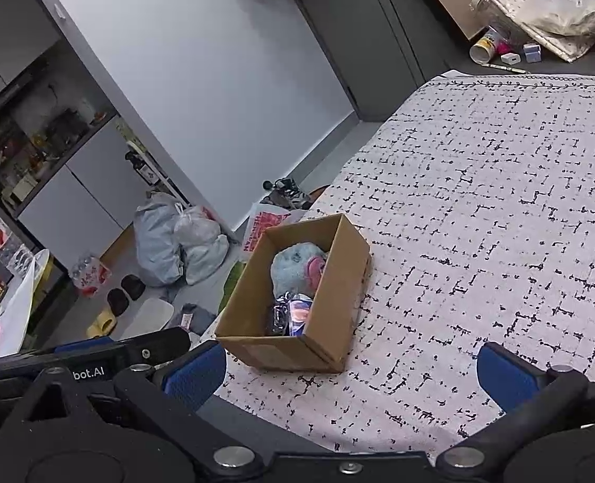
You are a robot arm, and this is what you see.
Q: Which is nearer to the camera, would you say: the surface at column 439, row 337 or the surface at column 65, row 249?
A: The surface at column 439, row 337
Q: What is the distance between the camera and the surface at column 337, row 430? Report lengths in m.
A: 0.40 meters
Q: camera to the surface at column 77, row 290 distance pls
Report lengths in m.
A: 2.50 meters
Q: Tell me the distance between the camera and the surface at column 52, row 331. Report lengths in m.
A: 2.34 meters
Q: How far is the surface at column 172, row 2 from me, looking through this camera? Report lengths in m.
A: 1.28 meters
